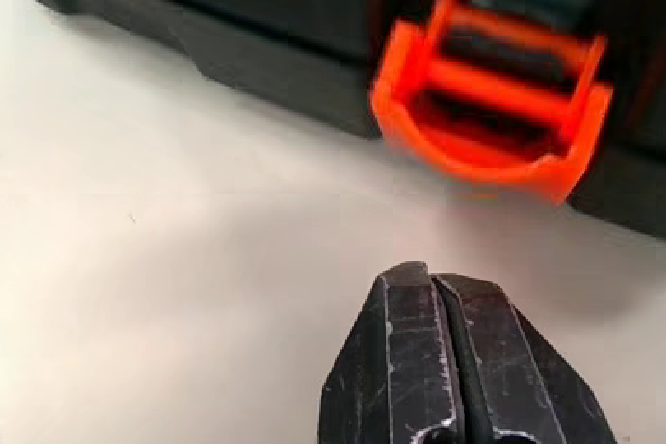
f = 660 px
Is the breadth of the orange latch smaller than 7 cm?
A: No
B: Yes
B
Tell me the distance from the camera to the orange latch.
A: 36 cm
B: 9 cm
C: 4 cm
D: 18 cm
B
